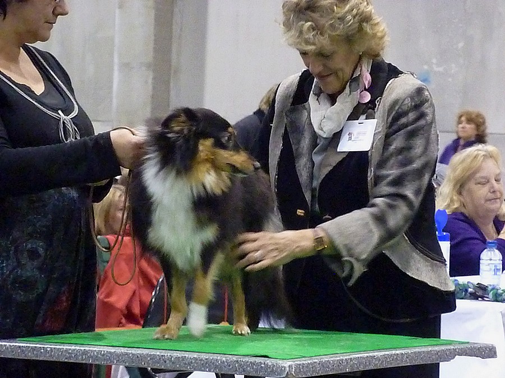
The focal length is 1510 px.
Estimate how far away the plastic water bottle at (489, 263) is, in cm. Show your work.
Edge pixels: (491, 240), (490, 285)
Real size ≈ 19.6 cm
Apparent size = √((491 - 490)² + (285 - 240)²) = 45 px
Distance from the camera = focal length · real size / apparent size = 1510 · 19.6 / 45 = 657.7 cm
